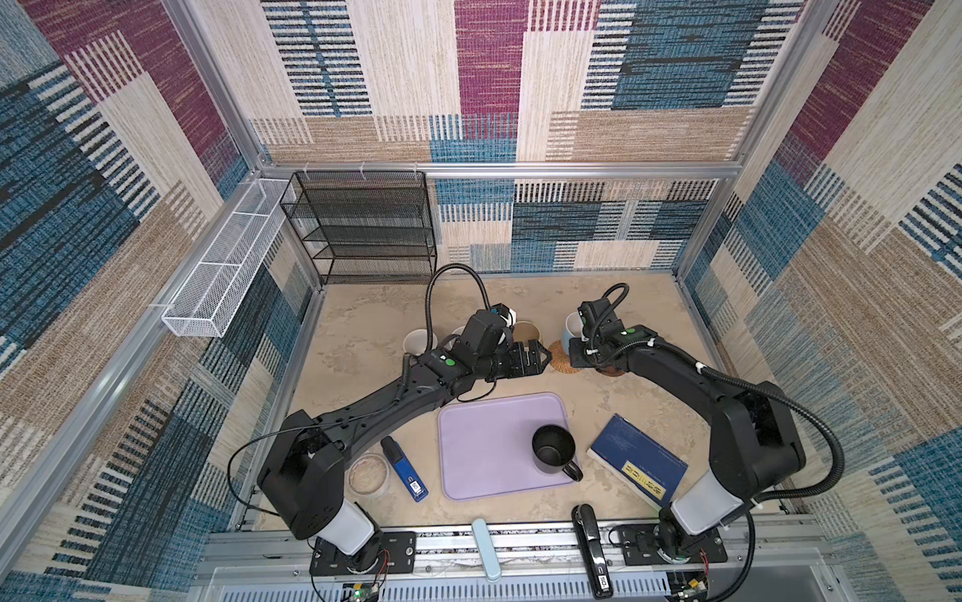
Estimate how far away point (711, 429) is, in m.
0.488
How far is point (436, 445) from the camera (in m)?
0.875
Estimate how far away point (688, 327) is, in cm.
109.1
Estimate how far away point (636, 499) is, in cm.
80.7
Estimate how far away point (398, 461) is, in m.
0.818
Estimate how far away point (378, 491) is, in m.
0.810
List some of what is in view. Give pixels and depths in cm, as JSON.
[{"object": "blue hardcover book", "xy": [627, 453], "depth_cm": 85.9}, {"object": "blue black stapler", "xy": [415, 479], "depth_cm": 80.0}, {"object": "black stapler on rail", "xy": [582, 515], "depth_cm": 74.3}, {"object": "clear tape roll", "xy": [369, 473], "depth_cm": 85.0}]
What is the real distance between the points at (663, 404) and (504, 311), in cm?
50.3
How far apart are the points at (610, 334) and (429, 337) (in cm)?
32.4
